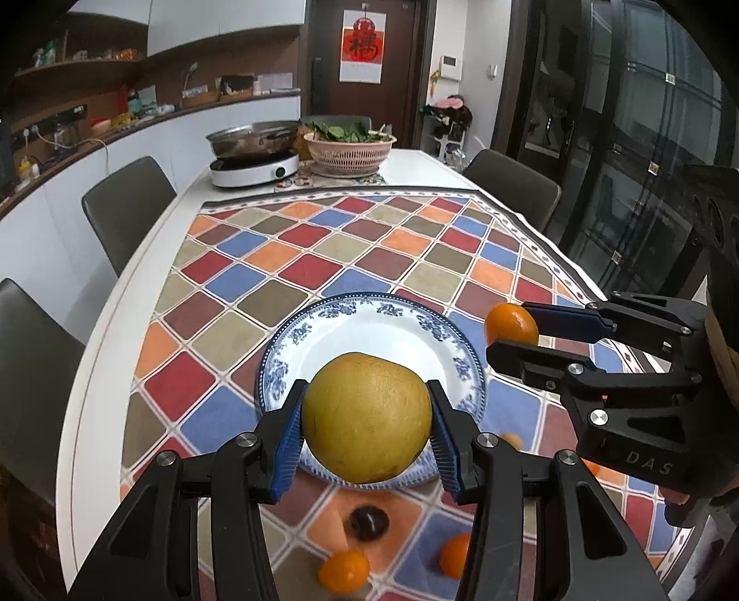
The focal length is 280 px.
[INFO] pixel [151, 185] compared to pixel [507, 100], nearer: pixel [151, 185]
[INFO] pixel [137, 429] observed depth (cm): 20
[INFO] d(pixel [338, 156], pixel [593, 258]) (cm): 135
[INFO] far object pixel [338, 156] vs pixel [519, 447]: pixel [338, 156]
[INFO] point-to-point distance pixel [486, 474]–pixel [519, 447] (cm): 18
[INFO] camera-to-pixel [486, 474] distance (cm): 6
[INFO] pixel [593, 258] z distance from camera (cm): 111
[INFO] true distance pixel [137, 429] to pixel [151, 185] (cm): 77
